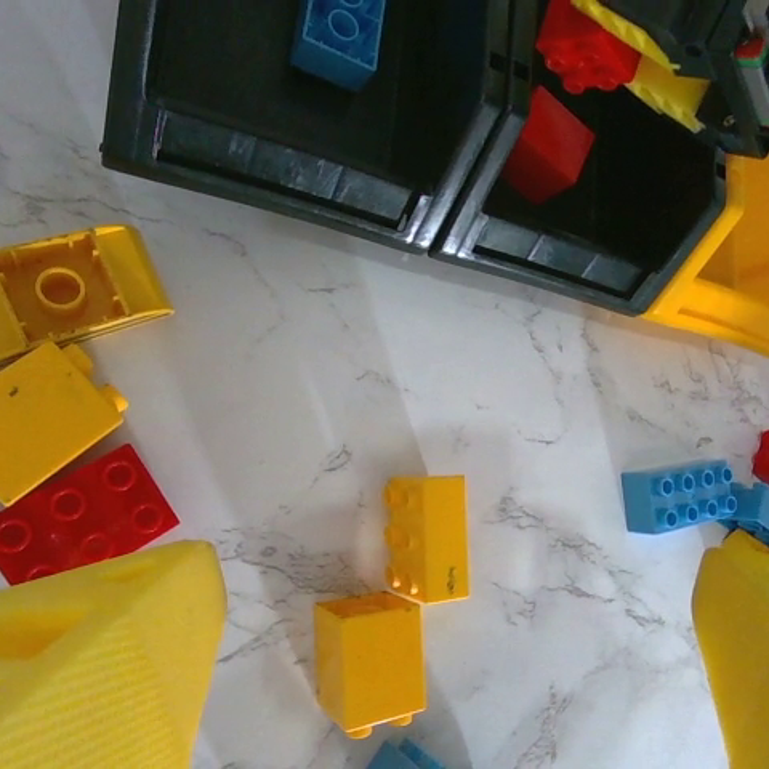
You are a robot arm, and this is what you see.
To reach the horizontal middle of the picture, the red lego @ (553, 146) must slide left.
Horizontal move in the image needed to bring the red lego @ (553, 146) to the blue lego @ (342, 32): left.
The vertical direction in the image that takes the gripper away from the red lego @ (553, 146) is down.
